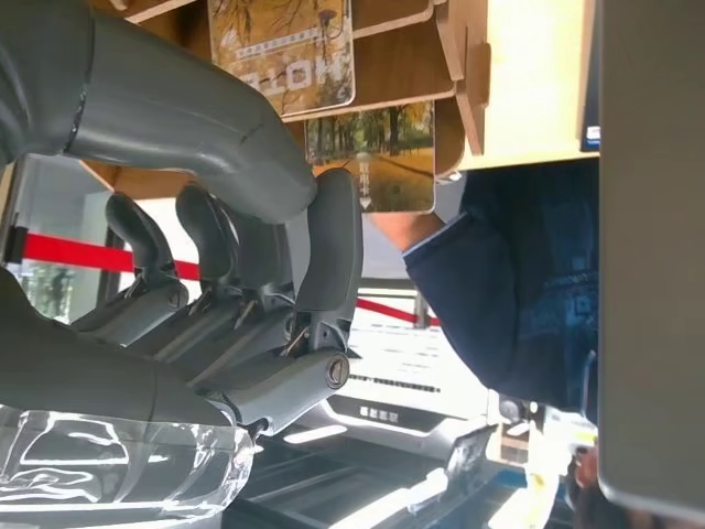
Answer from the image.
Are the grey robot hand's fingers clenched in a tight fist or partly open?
The fingers are partly open and gently curved.
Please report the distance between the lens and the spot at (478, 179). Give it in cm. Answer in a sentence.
By my estimate, the spot at (478, 179) is 62.0 centimetres from the camera.
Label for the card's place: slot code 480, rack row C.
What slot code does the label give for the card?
The label gives slot code 480.
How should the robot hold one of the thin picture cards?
Pinch it gently by its edges so that it doesn't bend or get scratched.
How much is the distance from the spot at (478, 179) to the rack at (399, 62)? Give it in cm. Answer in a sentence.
distance from the spot at (478, 179) to the rack at (399, 62) is roughly 49.6 centimetres
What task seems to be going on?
Handling picture cards at a wooden rack
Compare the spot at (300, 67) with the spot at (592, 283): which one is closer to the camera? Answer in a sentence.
Checking the spot at (300, 67) against the spot at (592, 283), the one with less depth is the spot at (300, 67).
